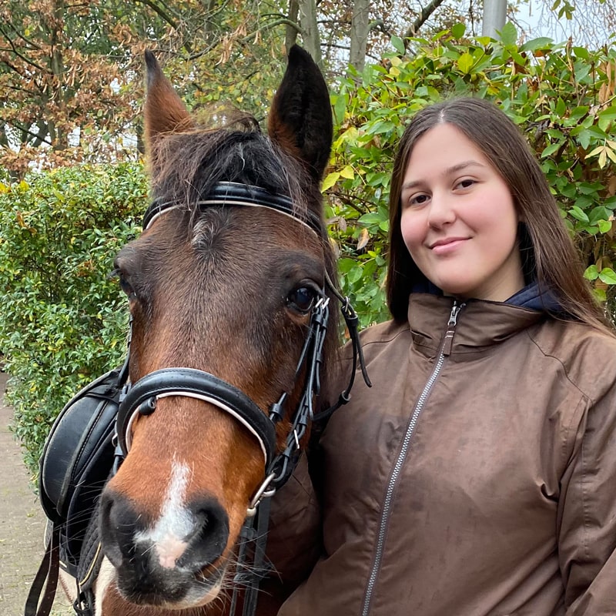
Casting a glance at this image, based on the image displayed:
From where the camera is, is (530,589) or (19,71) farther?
(19,71)

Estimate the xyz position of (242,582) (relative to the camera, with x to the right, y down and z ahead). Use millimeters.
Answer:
(-172, 718, 1552)

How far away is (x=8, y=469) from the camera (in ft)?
25.1

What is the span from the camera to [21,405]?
5.12 metres

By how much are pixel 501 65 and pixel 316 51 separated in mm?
5332

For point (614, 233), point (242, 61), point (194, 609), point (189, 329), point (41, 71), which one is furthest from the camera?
point (41, 71)

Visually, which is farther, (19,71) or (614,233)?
(19,71)

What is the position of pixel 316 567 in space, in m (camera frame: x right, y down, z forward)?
(0.02, 0.77, 1.75)

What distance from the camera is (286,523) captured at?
1754mm

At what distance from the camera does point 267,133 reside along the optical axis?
6.42 ft

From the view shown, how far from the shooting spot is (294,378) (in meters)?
1.63

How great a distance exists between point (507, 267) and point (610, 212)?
45.0 inches

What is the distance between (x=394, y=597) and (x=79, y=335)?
400 centimetres

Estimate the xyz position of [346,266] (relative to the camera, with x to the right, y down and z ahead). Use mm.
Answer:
(195, -207, 2975)

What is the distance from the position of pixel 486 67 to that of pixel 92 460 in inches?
94.6

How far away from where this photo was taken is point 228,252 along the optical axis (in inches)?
61.5

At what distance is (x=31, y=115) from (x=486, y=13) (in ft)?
42.2

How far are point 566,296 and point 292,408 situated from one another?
2.72 ft

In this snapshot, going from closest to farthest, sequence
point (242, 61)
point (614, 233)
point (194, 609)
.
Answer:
point (194, 609) → point (614, 233) → point (242, 61)

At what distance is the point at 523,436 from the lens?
4.81 ft

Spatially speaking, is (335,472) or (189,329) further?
(335,472)

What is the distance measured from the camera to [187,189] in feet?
5.52

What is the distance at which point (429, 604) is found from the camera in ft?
4.89
